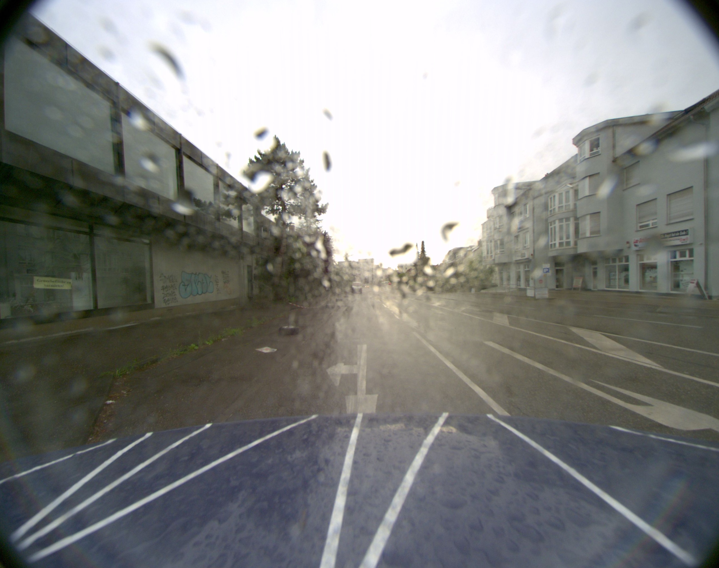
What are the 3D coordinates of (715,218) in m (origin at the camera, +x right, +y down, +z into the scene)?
(17.38, -3.37, 12.37)

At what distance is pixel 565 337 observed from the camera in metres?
6.89

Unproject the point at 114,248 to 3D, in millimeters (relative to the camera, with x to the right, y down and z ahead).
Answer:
(-9981, -1555, 10211)

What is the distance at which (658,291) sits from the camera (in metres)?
15.2

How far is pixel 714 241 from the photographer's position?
1242cm

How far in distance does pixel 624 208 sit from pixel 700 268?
6.44 m

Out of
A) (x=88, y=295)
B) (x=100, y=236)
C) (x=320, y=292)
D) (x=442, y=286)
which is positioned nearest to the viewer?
(x=88, y=295)

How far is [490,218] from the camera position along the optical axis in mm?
32626

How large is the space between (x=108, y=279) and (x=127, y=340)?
15.8 feet

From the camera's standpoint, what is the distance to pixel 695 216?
13.1 m

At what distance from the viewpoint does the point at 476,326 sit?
30.0 ft

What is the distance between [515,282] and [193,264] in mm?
30268

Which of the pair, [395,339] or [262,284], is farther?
[262,284]

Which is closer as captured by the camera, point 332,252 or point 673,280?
point 673,280

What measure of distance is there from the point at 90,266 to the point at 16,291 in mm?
1818

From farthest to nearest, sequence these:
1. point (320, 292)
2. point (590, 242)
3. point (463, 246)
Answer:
point (463, 246) > point (320, 292) > point (590, 242)

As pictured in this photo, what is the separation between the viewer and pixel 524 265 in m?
26.1

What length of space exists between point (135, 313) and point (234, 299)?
718cm

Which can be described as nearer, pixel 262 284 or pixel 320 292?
pixel 262 284

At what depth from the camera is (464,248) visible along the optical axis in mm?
74486

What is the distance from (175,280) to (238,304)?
584cm

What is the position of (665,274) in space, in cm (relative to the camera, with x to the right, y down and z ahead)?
(1782, -71, 1478)

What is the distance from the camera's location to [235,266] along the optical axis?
16.5 meters
